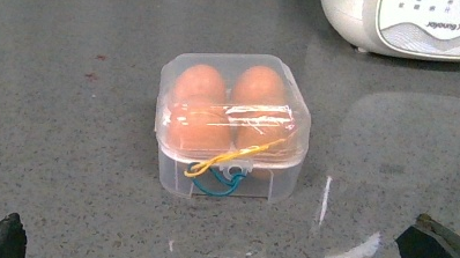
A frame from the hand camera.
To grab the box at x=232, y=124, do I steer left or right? right
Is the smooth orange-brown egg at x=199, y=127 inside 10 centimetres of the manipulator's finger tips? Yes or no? No.
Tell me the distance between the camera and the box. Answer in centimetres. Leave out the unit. 28.7
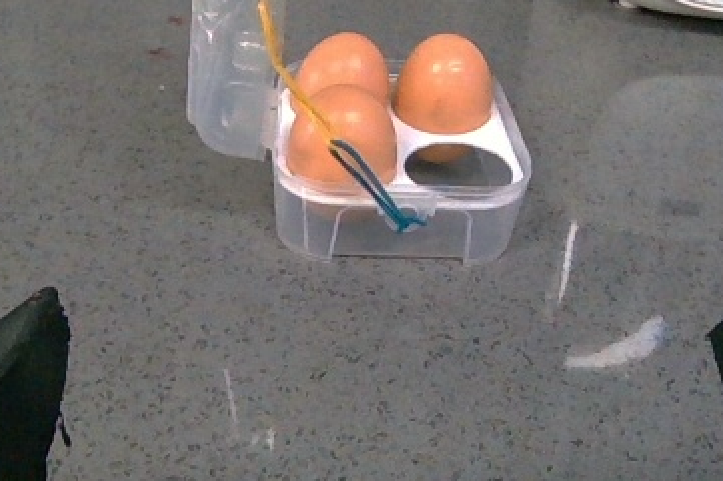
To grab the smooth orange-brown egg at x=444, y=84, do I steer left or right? right
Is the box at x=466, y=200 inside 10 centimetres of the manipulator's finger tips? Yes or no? No.
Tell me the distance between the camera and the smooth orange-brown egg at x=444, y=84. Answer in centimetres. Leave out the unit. 32.2
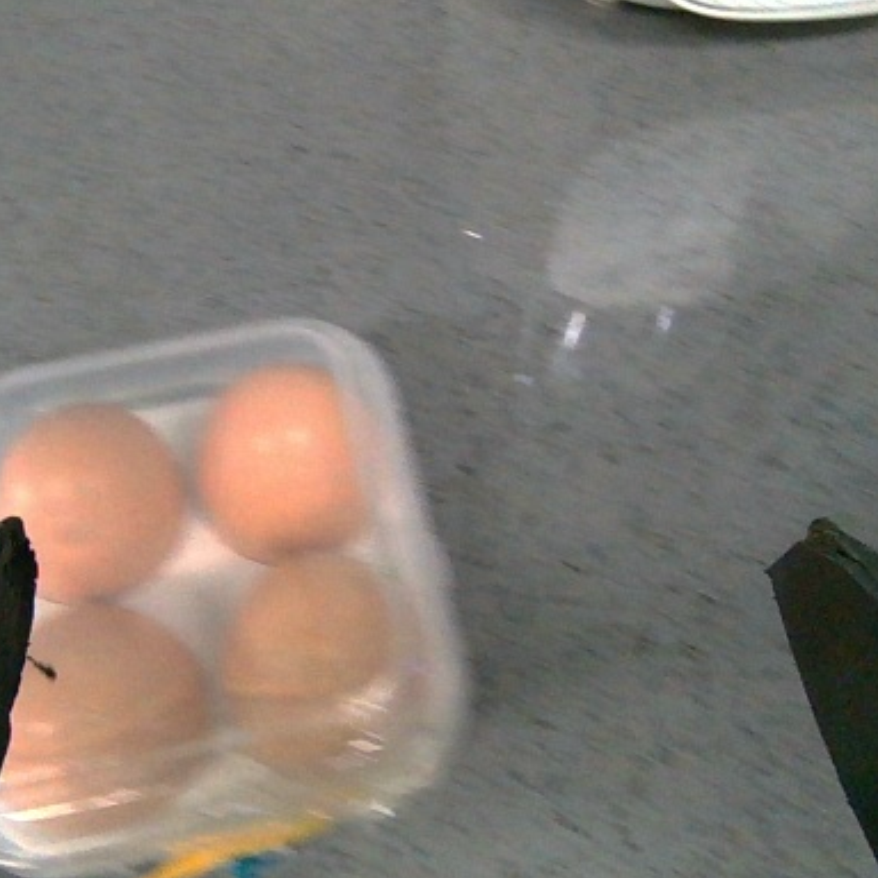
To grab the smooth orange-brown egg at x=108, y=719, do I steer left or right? left
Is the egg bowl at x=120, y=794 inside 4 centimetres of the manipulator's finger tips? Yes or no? No.
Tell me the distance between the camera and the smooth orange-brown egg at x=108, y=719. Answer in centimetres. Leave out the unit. 15.6
